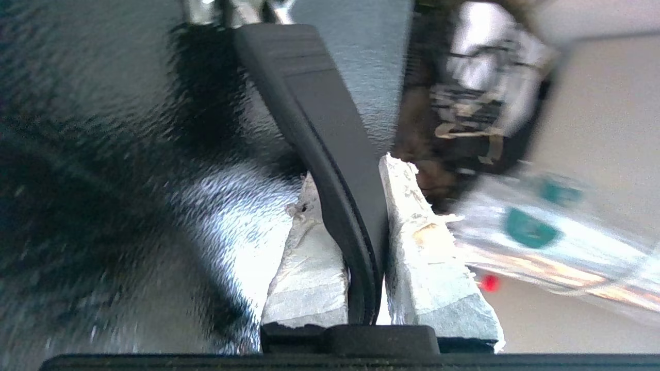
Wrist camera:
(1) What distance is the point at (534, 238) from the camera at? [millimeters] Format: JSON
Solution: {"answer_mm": 522}
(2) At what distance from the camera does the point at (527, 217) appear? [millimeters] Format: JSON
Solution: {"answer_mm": 536}
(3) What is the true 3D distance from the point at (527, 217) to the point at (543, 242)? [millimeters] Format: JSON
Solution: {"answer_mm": 45}
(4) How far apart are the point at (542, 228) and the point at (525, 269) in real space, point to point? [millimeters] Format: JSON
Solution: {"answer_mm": 71}
